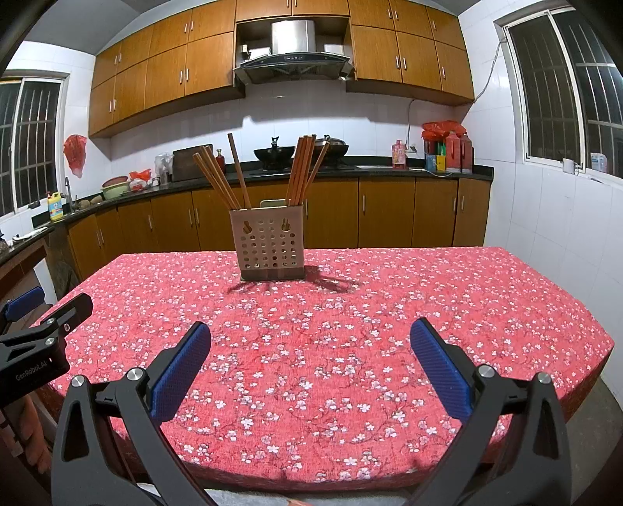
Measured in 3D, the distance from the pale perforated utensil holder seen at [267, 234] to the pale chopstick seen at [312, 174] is 132 mm.
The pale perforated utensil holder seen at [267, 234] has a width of 127 mm.
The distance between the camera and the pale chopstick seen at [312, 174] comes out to 384 mm.
